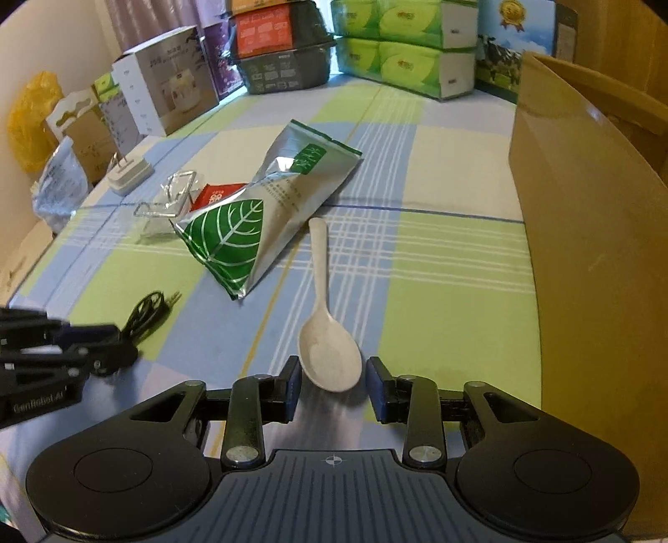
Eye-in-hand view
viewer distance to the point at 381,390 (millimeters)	102
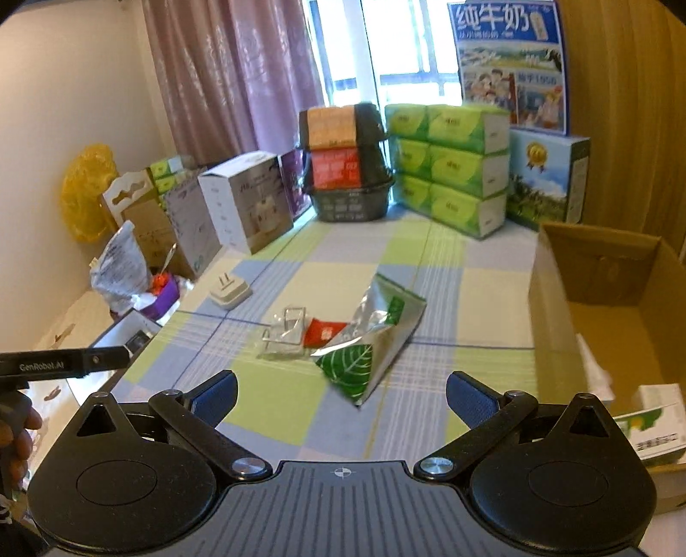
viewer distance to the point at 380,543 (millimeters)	39
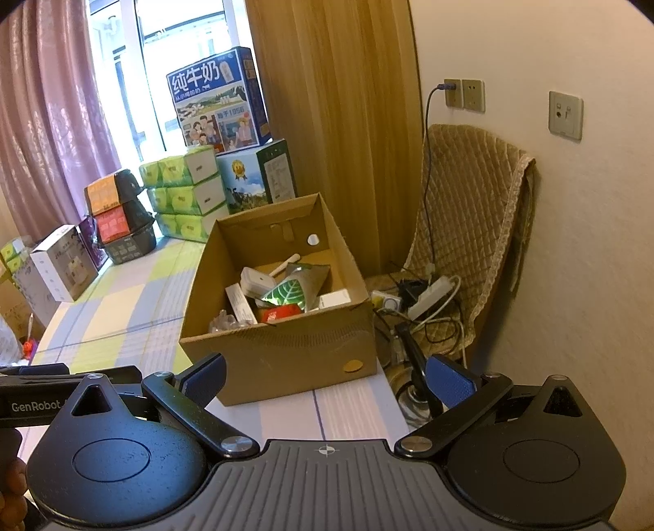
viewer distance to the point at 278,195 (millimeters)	786
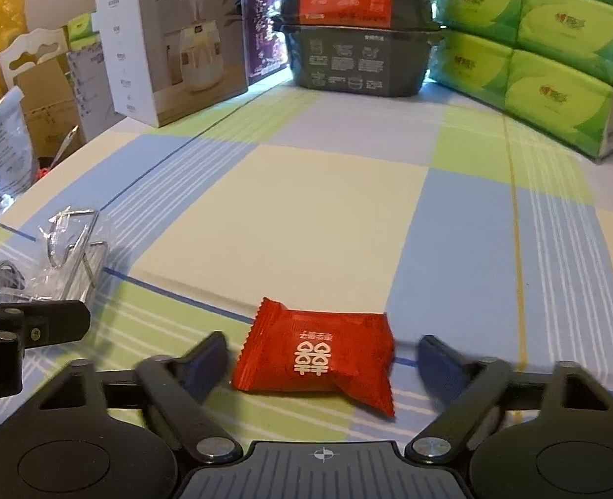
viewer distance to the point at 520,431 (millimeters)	55
